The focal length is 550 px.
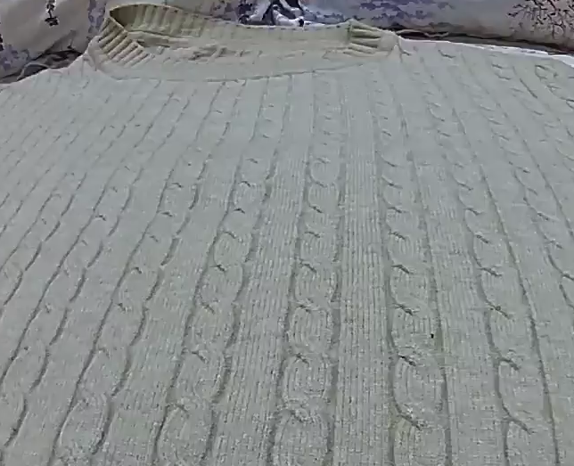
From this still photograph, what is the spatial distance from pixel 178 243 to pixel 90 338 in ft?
0.17

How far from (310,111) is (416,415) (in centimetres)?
19.4

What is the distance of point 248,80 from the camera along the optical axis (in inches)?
13.48

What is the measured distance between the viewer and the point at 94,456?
12.9 centimetres

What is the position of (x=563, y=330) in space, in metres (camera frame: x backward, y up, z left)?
(-0.154, -0.028, -0.086)

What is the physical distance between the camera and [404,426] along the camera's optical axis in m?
0.13

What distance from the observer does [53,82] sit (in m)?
0.38

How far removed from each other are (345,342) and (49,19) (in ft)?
1.23

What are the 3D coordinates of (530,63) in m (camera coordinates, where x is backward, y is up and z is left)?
(-0.352, 0.129, -0.167)

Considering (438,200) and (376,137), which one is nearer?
(438,200)

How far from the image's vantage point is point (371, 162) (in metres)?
0.24

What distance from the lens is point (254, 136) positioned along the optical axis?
271 mm

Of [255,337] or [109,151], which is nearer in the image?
[255,337]

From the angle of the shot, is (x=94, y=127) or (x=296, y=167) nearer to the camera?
(x=296, y=167)

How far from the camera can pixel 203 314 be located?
0.560ft

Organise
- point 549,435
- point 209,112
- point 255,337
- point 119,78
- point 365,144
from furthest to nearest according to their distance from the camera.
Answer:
1. point 119,78
2. point 209,112
3. point 365,144
4. point 255,337
5. point 549,435

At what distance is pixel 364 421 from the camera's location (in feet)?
0.44

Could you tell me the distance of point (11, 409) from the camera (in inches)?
5.62

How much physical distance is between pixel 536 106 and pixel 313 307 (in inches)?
8.20

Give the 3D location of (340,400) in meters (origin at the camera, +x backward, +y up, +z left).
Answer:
(-0.139, -0.044, -0.014)

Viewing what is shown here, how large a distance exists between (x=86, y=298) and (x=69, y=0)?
305mm

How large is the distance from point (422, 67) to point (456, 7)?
0.10 metres

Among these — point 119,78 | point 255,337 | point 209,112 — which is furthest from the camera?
point 119,78
